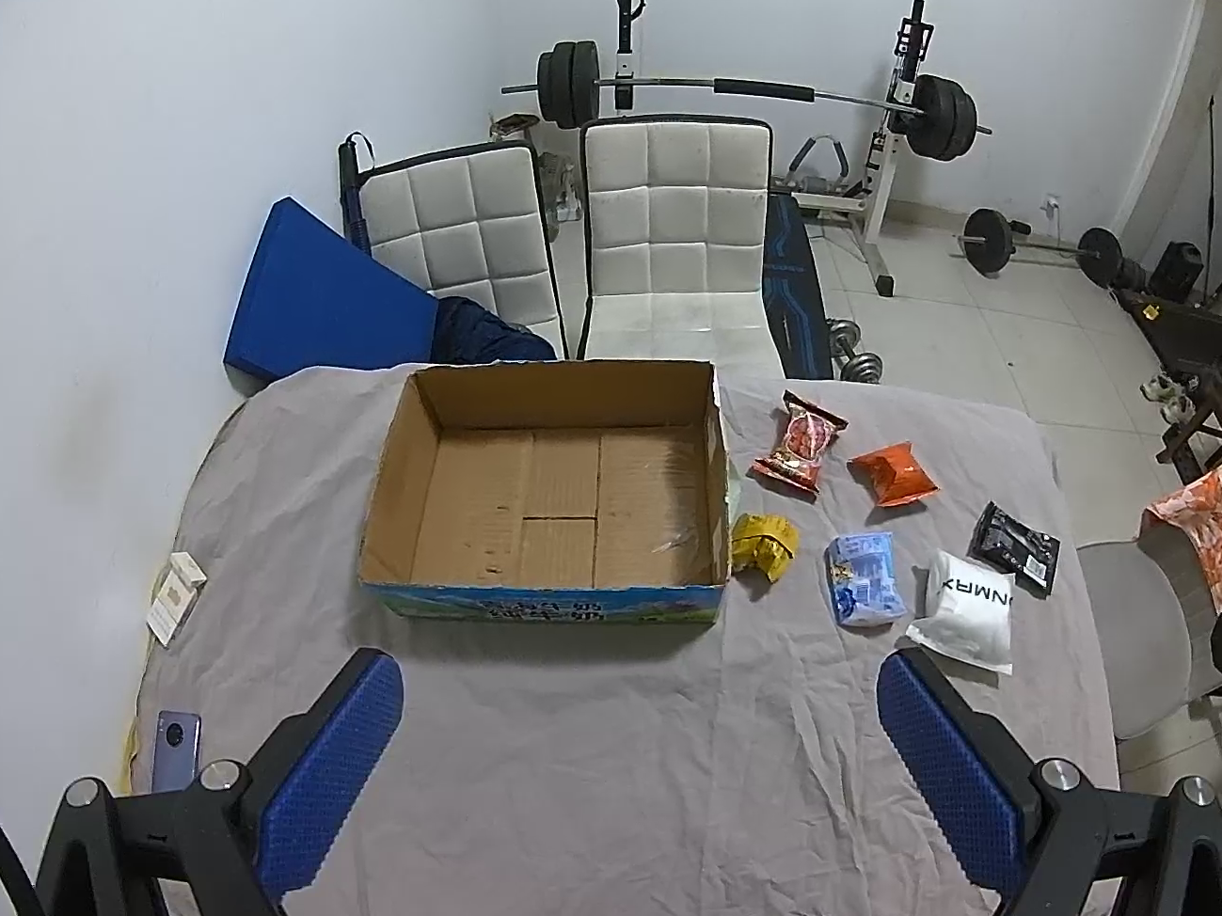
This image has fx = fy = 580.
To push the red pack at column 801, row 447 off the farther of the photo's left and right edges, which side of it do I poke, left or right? Right.
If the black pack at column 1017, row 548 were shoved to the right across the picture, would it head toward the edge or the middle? The edge.
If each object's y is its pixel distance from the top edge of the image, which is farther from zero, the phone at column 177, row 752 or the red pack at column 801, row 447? The phone.
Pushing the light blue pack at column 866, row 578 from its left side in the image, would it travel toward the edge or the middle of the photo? The edge.
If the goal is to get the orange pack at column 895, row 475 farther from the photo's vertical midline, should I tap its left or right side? Left.
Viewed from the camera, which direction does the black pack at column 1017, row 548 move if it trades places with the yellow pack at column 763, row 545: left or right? Left.
